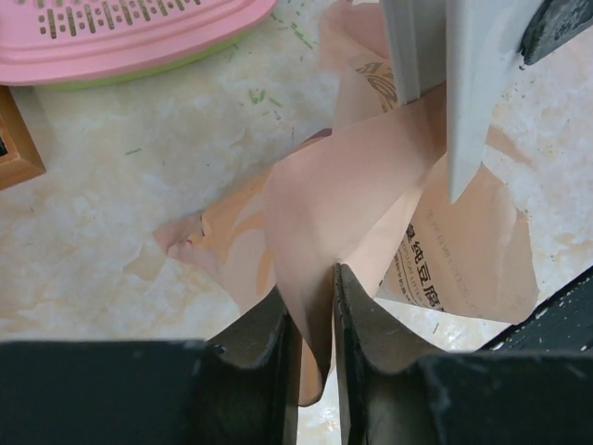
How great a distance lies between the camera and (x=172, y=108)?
39.2 cm

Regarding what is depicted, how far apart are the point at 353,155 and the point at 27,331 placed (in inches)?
14.36

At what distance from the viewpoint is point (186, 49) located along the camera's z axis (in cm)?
31.8

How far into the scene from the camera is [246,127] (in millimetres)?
399

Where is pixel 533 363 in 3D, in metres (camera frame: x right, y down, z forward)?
(0.020, 0.012, 0.032)

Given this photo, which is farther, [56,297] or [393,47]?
[56,297]

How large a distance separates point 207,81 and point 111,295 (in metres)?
0.221

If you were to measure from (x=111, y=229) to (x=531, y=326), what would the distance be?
1.424 ft

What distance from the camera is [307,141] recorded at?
0.403m

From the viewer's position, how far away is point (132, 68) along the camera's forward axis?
315 mm

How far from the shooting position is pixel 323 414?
378mm

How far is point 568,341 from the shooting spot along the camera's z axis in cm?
41.4

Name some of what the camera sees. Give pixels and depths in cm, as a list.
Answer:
- wooden tray (19, 147): 33.4 cm

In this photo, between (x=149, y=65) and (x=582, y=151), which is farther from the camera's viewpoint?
(x=582, y=151)

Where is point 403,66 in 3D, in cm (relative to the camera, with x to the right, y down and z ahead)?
(2.6, -3.8, 9.5)

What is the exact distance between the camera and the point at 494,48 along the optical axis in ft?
0.269

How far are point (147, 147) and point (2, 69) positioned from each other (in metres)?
0.120
